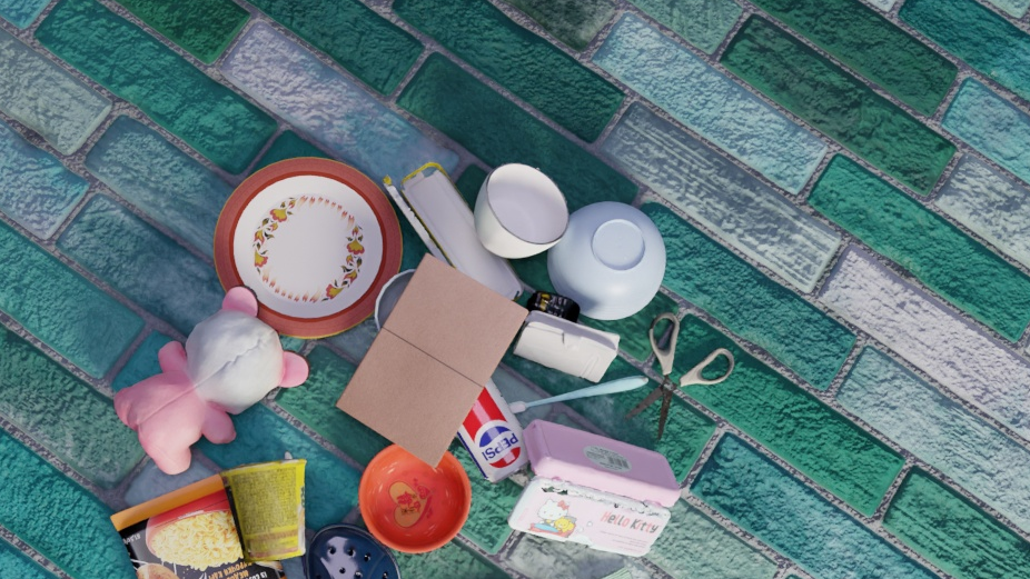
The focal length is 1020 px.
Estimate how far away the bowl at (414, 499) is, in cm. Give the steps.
Edges: (358, 497), (471, 497)
Actual size parallel to the image plane ≈ 13.3 cm
Apparent size = 471 − 358 = 113 px
Distance = focal length × actual size / apparent size = 1020 × 13.3 / 113 = 120.1 cm
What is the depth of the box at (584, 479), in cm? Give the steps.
Edges: (527, 454), (680, 493)
Actual size parallel to the image plane ≈ 18.4 cm
Apparent size = √((680 − 527)² + (493 − 454)²) = 158 px
Distance = focal length × actual size / apparent size = 1020 × 18.4 / 158 = 118.8 cm
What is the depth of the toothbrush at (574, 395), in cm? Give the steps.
Edges: (510, 410), (648, 379)
Actual size parallel to the image plane ≈ 17.2 cm
Apparent size = √((648 − 510)² + (410 − 379)²) = 141 px
Distance = focal length × actual size / apparent size = 1020 × 17.2 / 141 = 124.4 cm
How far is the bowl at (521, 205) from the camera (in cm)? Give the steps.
Edges: (473, 213), (569, 213)
Actual size parallel to the image plane ≈ 11.7 cm
Apparent size = 569 − 473 = 96 px
Distance = focal length × actual size / apparent size = 1020 × 11.7 / 96 = 124.3 cm
